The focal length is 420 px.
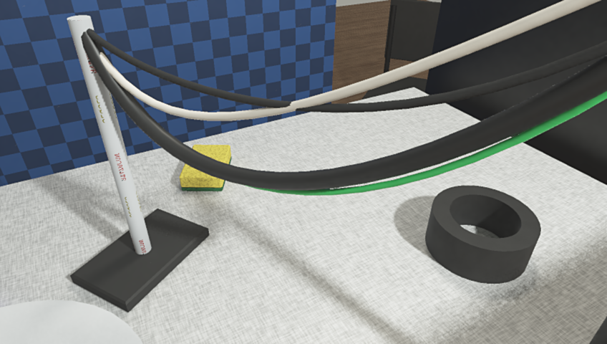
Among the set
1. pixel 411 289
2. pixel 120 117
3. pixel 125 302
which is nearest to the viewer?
pixel 125 302

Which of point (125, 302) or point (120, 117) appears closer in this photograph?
point (125, 302)

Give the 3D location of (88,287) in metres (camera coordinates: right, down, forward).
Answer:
(-0.220, 0.118, 0.430)

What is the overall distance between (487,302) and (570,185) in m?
0.283

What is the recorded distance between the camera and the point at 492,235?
51.5 cm

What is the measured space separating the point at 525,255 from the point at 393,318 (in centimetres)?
15.6

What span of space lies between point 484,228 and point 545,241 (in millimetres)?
69

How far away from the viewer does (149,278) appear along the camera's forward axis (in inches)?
17.09

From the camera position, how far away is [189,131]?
106.2 cm

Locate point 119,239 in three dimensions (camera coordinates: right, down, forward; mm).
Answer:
(-210, 77, 481)

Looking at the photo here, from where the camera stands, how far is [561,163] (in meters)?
0.652

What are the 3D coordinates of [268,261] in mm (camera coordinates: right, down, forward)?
(-39, 101, 476)

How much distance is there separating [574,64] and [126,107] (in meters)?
0.312

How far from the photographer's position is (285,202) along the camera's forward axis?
1.855ft

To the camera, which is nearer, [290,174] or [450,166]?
[450,166]

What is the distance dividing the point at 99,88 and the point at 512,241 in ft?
1.386

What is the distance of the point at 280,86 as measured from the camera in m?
1.129

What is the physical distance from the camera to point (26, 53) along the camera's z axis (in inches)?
31.92

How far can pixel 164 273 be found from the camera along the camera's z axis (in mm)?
450

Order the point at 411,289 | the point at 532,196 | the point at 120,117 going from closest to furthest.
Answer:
the point at 411,289 → the point at 532,196 → the point at 120,117

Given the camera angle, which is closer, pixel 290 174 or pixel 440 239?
pixel 290 174

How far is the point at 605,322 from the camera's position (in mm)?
246

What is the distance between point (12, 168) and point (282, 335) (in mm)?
802
